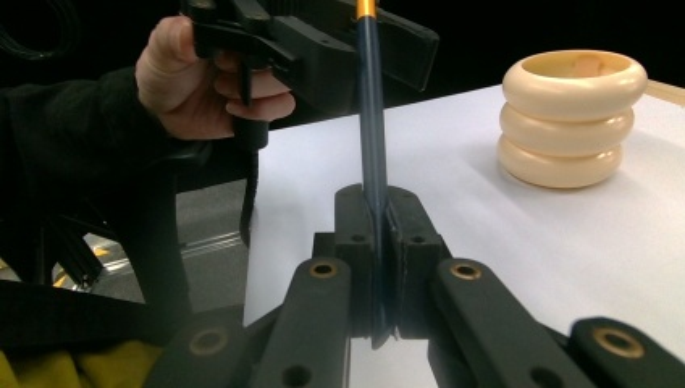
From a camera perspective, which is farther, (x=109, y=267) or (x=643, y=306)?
(x=109, y=267)

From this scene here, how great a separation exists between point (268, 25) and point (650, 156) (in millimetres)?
377

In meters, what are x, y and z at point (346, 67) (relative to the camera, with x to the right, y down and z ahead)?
(0.002, -0.045, 0.124)

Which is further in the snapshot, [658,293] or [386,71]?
[658,293]

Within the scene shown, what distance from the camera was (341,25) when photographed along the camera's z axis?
7.11 inches

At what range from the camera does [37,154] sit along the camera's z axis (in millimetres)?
304

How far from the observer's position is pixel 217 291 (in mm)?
1222

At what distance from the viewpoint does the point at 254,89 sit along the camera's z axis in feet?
0.718

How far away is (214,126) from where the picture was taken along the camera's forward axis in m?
0.266

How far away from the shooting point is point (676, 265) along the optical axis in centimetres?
23.0

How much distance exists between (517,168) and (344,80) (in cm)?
26.1

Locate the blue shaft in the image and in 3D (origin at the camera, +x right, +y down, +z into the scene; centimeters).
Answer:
[372, 136], at (1.0, -1.8, 11.0)

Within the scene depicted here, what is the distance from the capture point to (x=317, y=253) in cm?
8.8

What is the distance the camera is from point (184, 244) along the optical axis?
58.25 inches

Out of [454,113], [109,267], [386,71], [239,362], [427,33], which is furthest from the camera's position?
[109,267]

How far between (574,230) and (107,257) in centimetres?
165.3

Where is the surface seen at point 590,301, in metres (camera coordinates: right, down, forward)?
(0.157, 0.068, 0.219)

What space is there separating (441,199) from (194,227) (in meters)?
1.472
